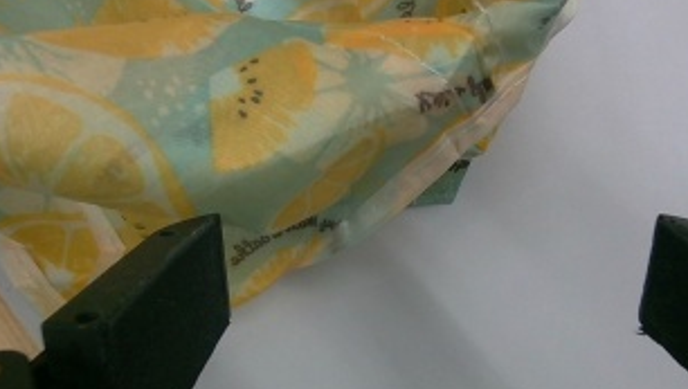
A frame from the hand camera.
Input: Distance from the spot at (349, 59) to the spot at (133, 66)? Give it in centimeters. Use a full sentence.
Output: The real-world distance between the spot at (133, 66) and the spot at (349, 59) is approximately 4.0 centimeters.
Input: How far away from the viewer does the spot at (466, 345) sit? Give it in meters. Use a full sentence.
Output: The range from the camera to the spot at (466, 345) is 0.160 meters.
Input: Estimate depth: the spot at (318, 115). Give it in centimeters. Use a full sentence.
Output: The z-distance from the camera to the spot at (318, 115) is 9.3 centimeters.
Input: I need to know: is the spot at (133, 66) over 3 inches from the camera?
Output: yes
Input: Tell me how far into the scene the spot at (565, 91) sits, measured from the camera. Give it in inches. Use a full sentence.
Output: The spot at (565, 91) appears at a camera distance of 7.8 inches.
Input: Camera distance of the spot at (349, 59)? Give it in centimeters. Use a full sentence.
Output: The spot at (349, 59) sits 9.7 centimeters from the camera.
